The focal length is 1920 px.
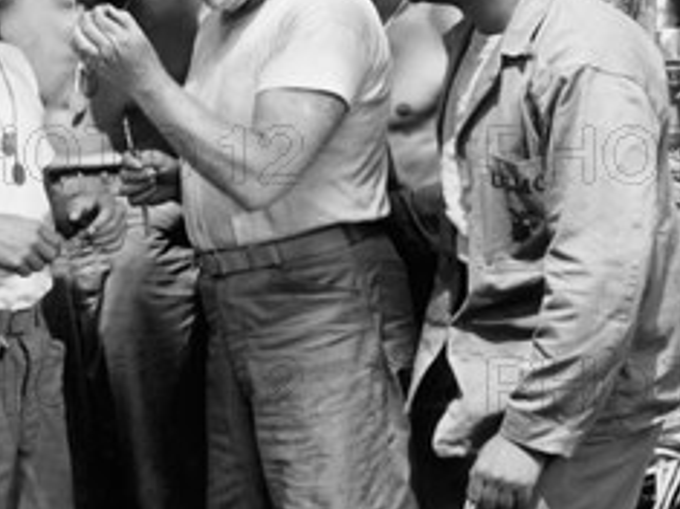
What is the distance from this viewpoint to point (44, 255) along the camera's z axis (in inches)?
143

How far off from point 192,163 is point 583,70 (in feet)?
2.50

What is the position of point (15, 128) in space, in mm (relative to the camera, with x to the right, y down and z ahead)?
(-652, -254, 3830)

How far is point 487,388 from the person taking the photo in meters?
3.77

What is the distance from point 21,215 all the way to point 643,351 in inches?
48.9

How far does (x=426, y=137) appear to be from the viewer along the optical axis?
14.0 feet

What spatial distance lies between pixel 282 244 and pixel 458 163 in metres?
0.39

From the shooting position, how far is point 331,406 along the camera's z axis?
12.9ft

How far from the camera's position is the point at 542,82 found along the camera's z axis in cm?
364

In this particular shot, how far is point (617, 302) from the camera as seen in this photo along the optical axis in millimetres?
3559

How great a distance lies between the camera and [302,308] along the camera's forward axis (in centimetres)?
394

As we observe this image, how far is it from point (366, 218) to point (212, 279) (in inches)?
13.7

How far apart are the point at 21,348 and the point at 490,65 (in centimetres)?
109

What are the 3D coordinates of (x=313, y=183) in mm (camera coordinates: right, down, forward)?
(-54, -145, 3934)

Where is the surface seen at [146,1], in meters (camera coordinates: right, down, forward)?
(-0.45, -0.58, 4.40)

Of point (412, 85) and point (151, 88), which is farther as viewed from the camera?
point (412, 85)

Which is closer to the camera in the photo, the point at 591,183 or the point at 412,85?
the point at 591,183

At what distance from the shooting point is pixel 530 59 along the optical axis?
3.69 m

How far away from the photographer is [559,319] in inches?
140

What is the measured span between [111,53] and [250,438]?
36.5 inches
